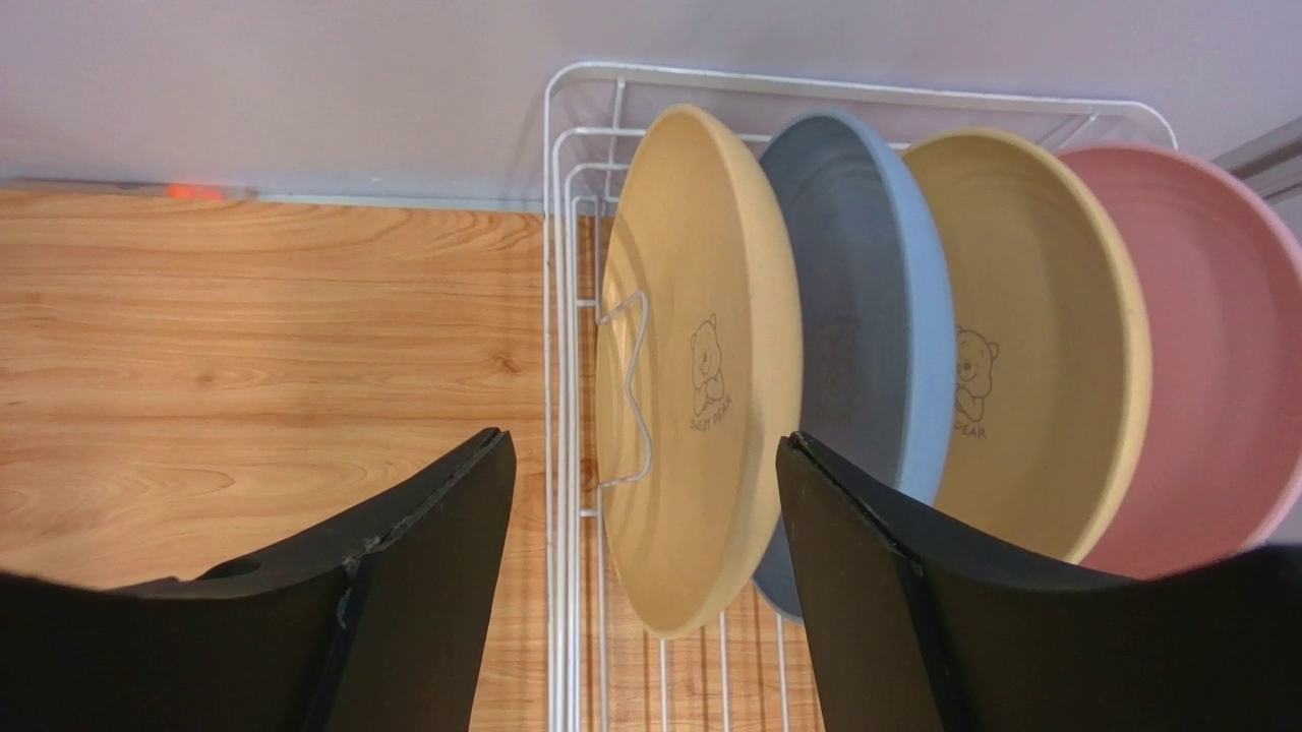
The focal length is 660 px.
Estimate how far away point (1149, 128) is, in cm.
34.3
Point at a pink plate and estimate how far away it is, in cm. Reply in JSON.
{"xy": [1208, 240], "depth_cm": 23.7}
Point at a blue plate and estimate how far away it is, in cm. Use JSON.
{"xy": [866, 240], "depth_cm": 20.7}
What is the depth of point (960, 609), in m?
0.06
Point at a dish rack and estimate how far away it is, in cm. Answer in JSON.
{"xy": [607, 98], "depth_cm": 30.0}
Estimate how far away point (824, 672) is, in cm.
11.0
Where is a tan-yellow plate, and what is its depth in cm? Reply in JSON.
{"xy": [698, 240], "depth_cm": 24.2}
